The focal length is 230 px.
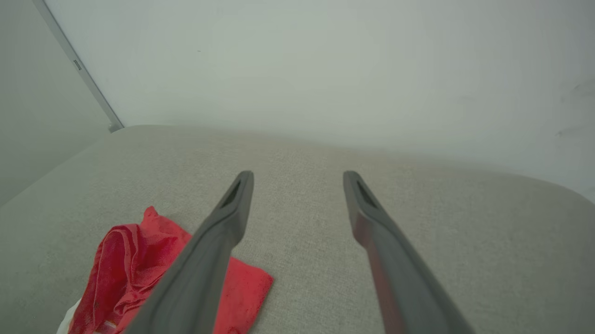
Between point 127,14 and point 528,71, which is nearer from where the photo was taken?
point 528,71

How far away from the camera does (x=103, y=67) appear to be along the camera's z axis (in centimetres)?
82.9

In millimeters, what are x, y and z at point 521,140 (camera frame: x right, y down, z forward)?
(484, -49, 463)

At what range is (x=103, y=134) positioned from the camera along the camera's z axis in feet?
3.233

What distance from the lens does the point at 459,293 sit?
24.1 centimetres

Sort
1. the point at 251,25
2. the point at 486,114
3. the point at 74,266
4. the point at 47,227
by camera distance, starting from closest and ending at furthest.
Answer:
the point at 74,266 → the point at 47,227 → the point at 486,114 → the point at 251,25

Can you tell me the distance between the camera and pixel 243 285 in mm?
255

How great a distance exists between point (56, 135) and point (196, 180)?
0.875m

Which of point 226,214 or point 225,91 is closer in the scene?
point 226,214

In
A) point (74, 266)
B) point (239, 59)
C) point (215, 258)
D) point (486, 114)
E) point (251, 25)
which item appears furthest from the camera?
point (239, 59)

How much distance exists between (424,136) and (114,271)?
0.622 metres

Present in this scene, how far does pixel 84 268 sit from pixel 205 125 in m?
0.570

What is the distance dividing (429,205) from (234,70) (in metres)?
0.567

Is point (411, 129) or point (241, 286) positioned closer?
point (241, 286)

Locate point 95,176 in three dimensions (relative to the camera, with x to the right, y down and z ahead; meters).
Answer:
(-0.433, 0.029, 0.478)

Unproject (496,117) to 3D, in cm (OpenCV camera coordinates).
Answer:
(41.9, -9.6, 45.6)

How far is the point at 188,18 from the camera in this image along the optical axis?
57.7cm

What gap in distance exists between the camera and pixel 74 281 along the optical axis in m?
0.303

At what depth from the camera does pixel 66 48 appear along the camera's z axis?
2.626 feet

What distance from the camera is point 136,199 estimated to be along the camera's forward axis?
1.330ft

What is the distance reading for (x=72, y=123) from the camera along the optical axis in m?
0.884

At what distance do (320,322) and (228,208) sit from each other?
22.1 centimetres

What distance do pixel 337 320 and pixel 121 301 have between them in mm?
229
